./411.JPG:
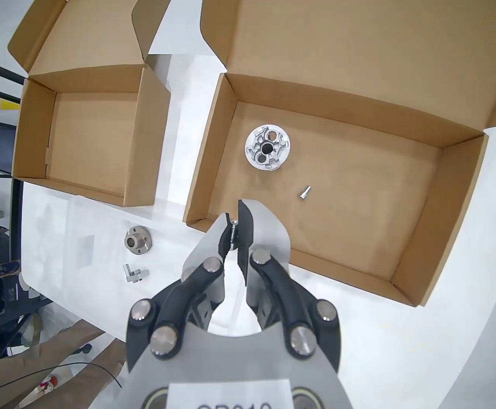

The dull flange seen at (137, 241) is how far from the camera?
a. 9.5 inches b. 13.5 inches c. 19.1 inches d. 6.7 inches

b

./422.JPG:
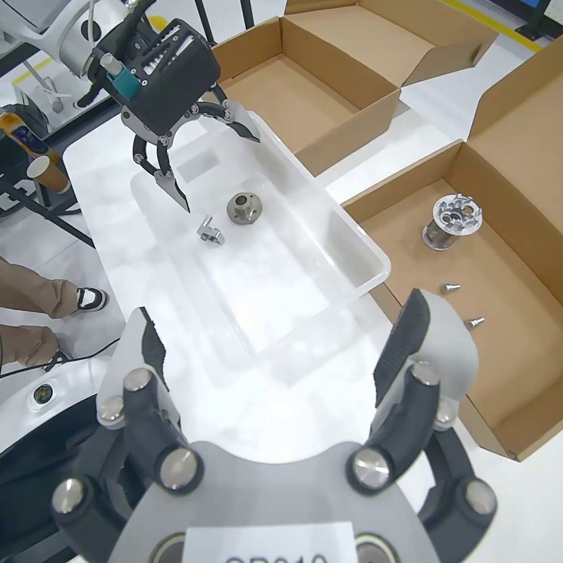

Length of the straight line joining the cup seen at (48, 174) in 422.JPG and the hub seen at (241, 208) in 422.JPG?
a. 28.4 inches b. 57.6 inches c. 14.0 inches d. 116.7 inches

a

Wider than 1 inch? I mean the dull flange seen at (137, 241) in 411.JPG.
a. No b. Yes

b

